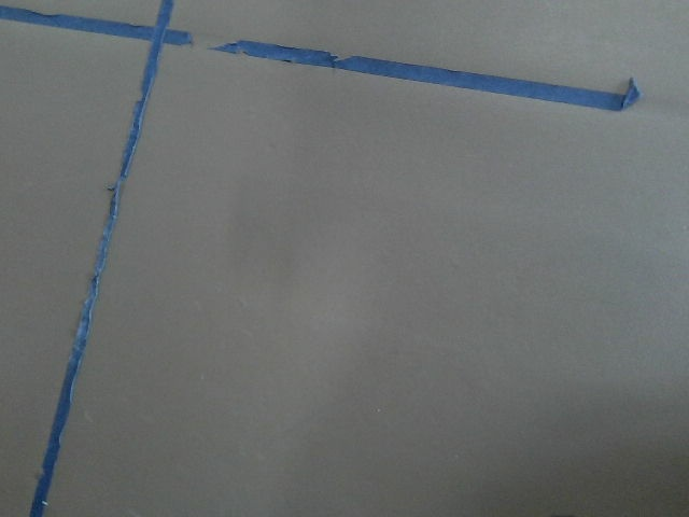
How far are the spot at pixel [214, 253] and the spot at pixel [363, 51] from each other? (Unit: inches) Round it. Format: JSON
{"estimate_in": 6}
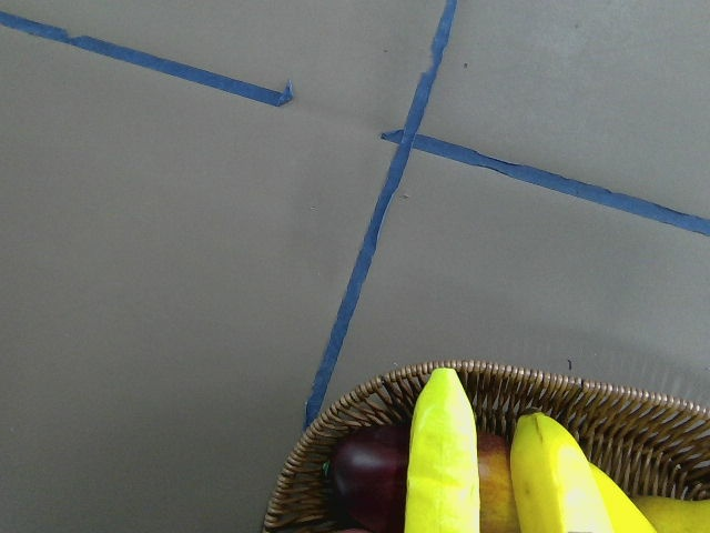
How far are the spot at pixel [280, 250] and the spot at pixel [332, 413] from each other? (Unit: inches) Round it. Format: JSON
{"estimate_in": 5}
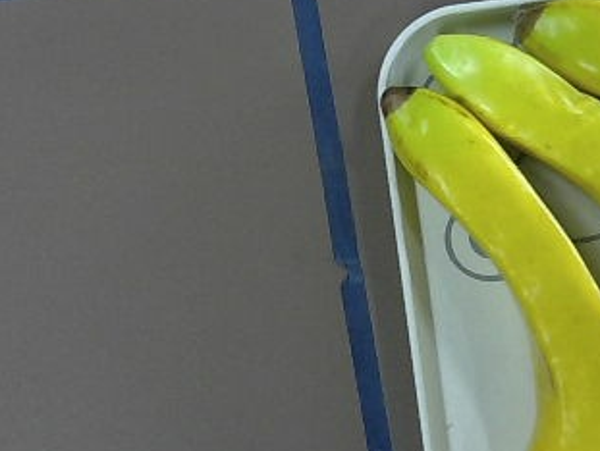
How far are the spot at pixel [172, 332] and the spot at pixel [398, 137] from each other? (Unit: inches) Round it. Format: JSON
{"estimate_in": 5}
